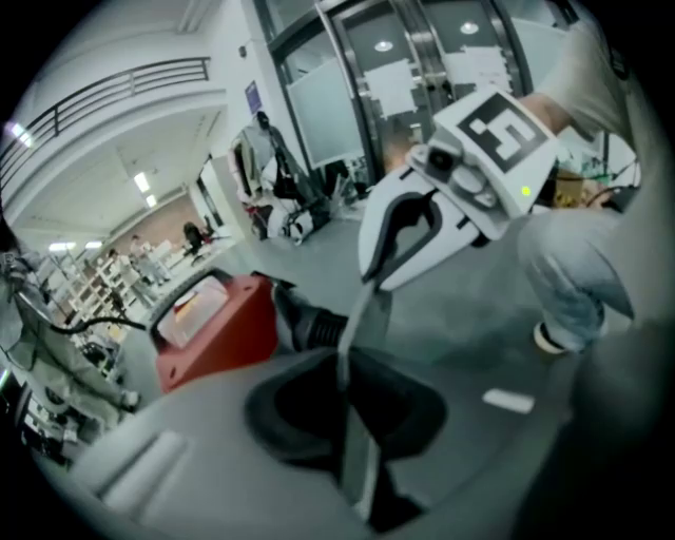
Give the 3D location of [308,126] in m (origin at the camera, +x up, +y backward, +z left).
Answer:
(1.793, -1.569, 0.389)

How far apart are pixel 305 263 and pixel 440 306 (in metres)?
0.881

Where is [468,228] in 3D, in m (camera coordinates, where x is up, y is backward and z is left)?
(0.034, -0.109, -0.108)

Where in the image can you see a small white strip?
(507, 401)

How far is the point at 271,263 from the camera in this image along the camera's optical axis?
1.317m

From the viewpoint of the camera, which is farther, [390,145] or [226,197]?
[226,197]

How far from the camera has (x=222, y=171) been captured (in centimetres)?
200.2

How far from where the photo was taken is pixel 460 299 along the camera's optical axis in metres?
0.532

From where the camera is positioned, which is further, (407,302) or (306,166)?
(306,166)

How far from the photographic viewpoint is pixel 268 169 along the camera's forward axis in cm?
151.6

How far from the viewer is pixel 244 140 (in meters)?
1.331

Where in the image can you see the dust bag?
(365, 316)

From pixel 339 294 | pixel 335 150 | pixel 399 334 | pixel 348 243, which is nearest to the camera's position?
pixel 399 334

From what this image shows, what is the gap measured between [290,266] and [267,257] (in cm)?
43.4

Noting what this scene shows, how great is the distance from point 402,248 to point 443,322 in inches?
21.85

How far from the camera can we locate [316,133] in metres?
1.602

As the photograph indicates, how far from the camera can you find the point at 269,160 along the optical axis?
150.3cm

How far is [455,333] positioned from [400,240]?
2.273 ft

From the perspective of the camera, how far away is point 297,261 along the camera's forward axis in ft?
3.890
